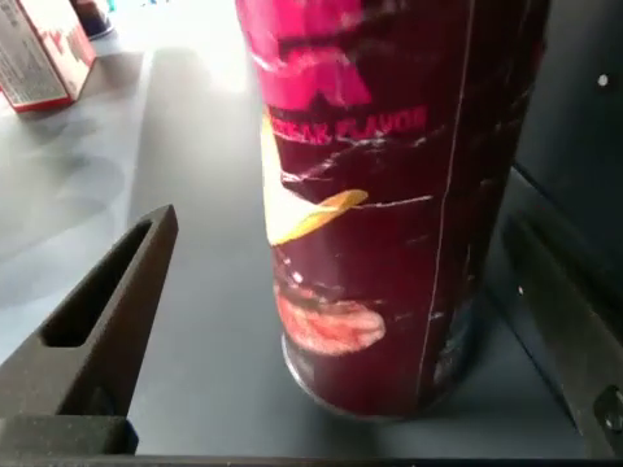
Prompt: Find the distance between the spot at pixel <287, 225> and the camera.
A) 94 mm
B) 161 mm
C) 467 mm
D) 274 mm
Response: A

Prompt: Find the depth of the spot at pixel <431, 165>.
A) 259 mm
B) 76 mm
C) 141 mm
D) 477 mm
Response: B

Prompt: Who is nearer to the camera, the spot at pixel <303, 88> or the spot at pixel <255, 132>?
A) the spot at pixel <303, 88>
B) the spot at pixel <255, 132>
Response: A

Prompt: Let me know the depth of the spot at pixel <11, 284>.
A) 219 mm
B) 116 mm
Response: A

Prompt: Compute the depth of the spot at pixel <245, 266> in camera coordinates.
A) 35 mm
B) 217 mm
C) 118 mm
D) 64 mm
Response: B

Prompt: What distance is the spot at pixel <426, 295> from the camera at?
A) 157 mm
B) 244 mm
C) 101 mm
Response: C

